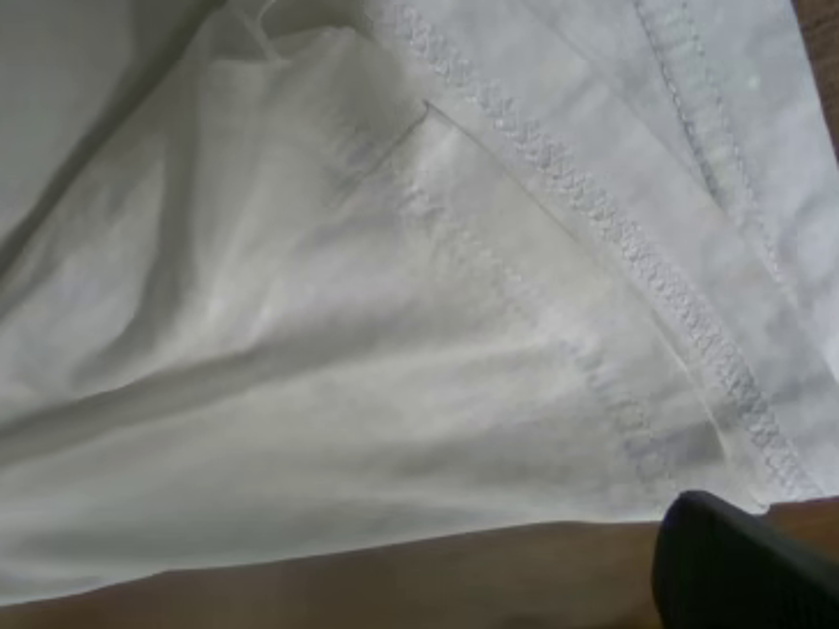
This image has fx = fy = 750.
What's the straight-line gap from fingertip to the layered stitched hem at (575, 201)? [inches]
3.3
